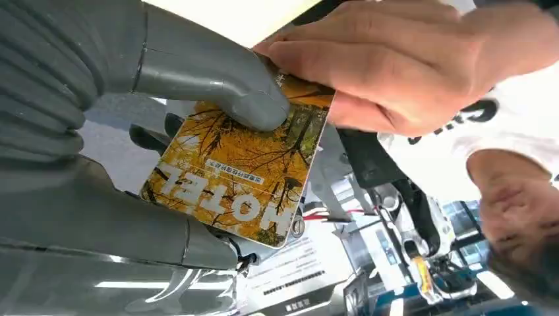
1. Which of the two, point x=440, y=260 or point x=219, y=27, is further from the camera?
point x=440, y=260
2. Distance, point x=219, y=27 to point x=440, y=260?
approximately 1877 millimeters
